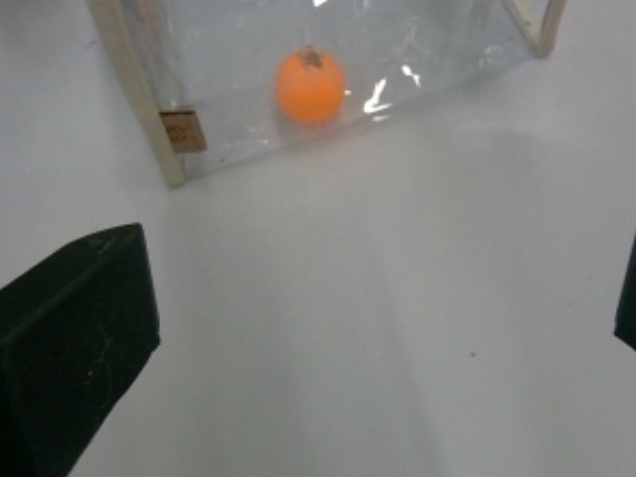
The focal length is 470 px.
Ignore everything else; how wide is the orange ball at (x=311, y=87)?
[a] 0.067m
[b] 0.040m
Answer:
b
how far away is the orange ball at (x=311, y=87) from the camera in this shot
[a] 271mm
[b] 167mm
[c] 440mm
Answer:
a
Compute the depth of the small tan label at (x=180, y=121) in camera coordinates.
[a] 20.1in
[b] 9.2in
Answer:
b
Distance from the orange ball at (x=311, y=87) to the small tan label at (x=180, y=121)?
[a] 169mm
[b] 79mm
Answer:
b
